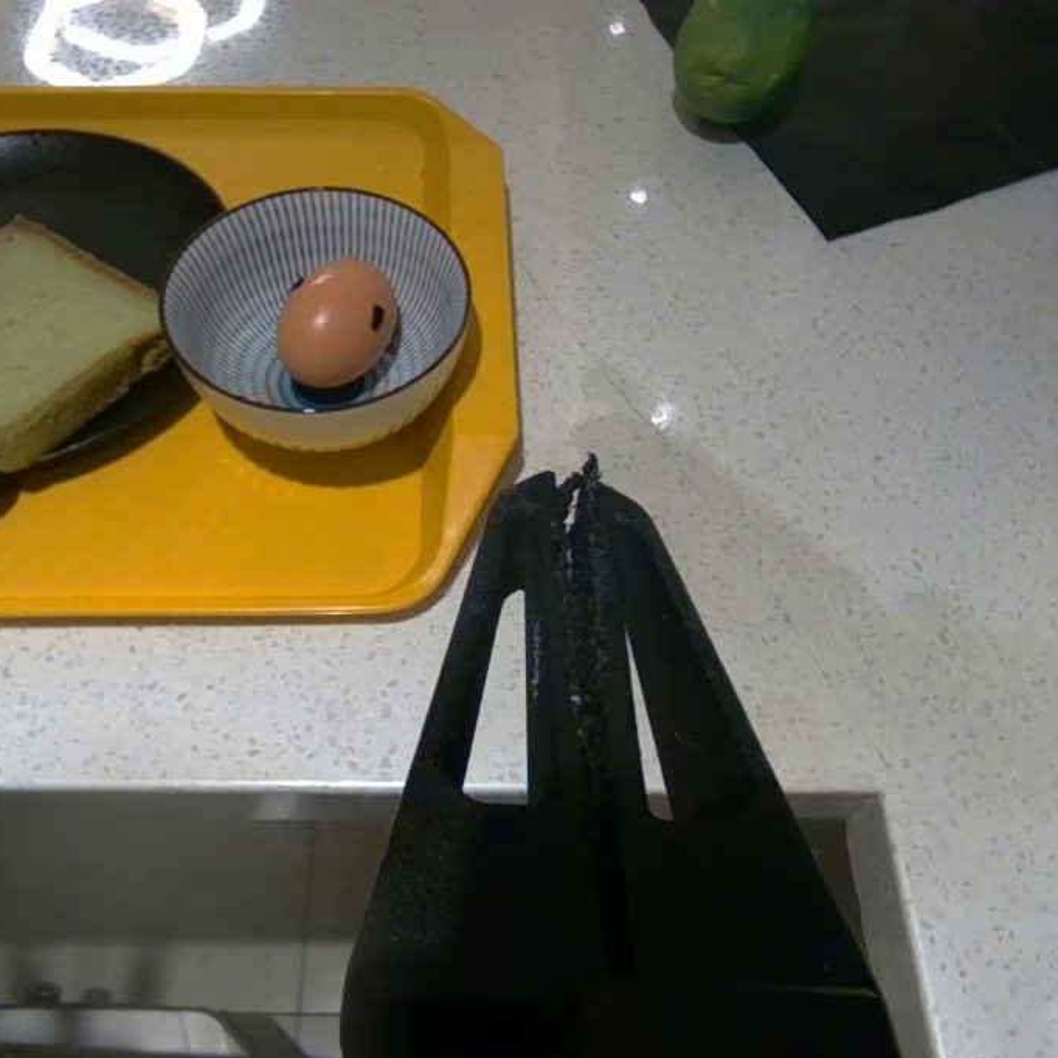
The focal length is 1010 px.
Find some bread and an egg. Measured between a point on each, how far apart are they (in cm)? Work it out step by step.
Bread: pixel (19, 343), depth ≈ 40.2 cm
Egg: pixel (335, 323), depth ≈ 38.2 cm
Gap in the image plane ≈ 13.0 cm
Depth gap = 40.2 − 38.2 = 2.0 cm
Straight-line distance = √(gap in the image plane² + depth gap²) = √(13.0² + 2.0²) = 13.2 cm
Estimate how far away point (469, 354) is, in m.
0.396
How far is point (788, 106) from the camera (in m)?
0.523
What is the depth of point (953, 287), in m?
0.457
